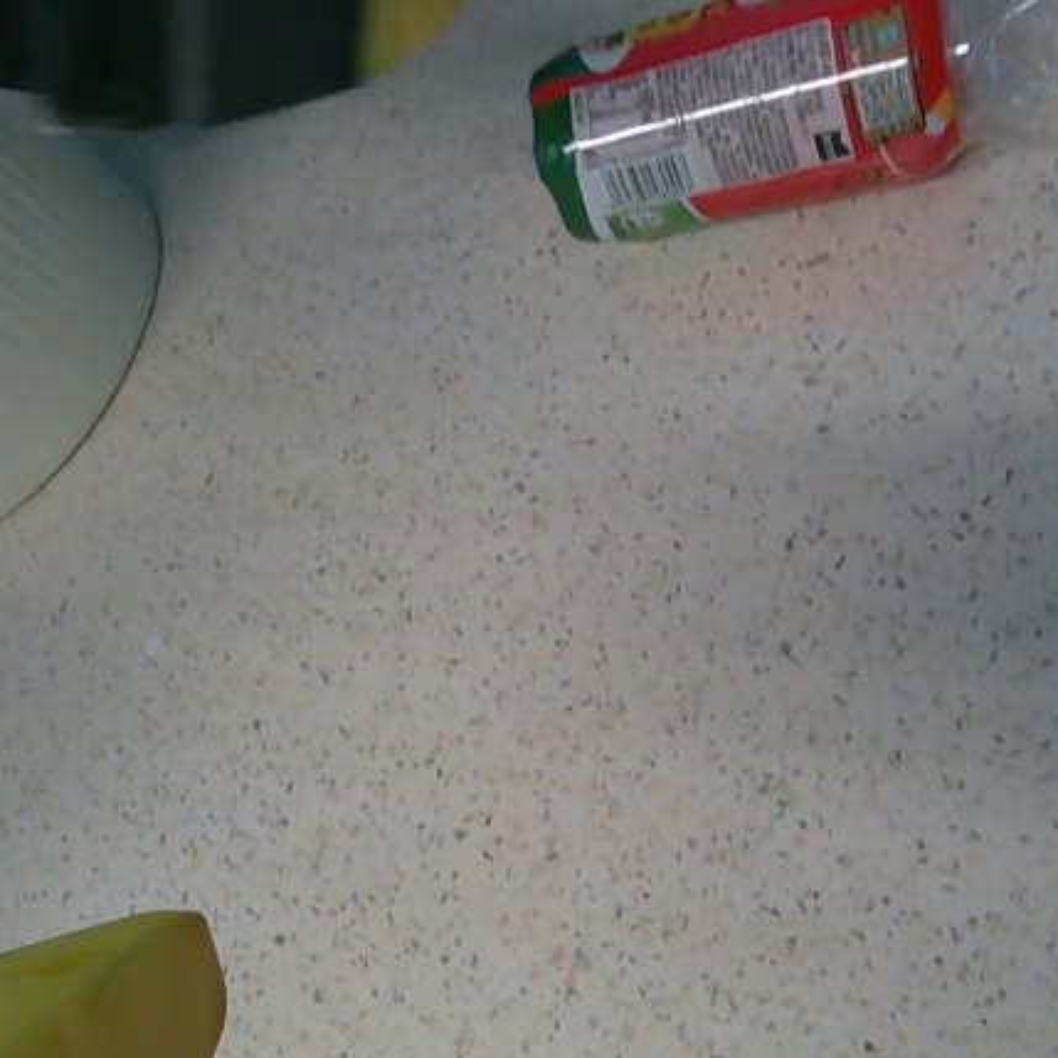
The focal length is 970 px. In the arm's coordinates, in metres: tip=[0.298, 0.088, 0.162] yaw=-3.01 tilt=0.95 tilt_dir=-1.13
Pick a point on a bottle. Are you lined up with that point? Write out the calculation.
Bottle: at (731, 109)
Going straight down, the gripper lands at: (926, 1002)
Offset right in the picture ≈ -0.016 m
Offset up in the picture ≈ 0.230 m
Picture right, in the arm's axes = (cos(yaw), sin(yaw)) = (cos(-3.01), sin(-3.01)) = (-0.991, -0.131)
Picture up, in the arm's axes = (-sin(yaw), cos(yaw)) = (0.131, -0.991)
Move = offset right × picture right + offset up × picture up = -0.016 × (-0.991, -0.131) + 0.230 × (0.131, -0.991) = (0.046, -0.226) m
New position = tip + move = (0.298, 0.088) + (0.046, -0.226) = (0.344, -0.138) m
Distance to move = √(0.046² + (-0.226)²) = 0.231 m
Lined up (within 0.02 m)? 0.231 ≥ 0.02, so no
